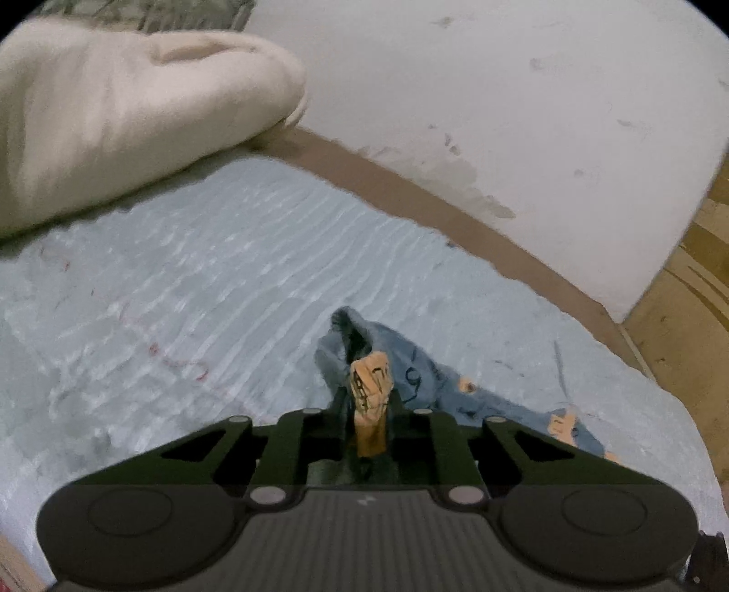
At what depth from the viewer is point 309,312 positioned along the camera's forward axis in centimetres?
28.2

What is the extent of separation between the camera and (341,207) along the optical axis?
0.521 meters

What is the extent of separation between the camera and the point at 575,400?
1.186 ft

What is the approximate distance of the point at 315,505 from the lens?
55 mm

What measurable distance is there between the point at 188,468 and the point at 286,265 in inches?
10.94

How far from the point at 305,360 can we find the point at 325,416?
0.127 metres

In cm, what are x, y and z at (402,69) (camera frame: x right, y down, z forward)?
(14.5, -100.9, 112.6)

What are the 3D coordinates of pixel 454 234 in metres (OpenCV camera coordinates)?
(0.252, -0.231, 0.935)

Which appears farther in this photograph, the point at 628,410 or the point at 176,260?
the point at 628,410

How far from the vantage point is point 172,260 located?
25.7cm

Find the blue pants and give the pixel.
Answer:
(365,364)

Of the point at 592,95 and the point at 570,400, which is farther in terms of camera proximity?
the point at 592,95

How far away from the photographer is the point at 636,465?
30.4 cm

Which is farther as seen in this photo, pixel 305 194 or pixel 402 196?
pixel 402 196

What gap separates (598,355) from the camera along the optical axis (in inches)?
19.72

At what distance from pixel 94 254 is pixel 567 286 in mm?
1420

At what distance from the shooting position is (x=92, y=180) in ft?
0.715

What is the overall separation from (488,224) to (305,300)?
1237 millimetres
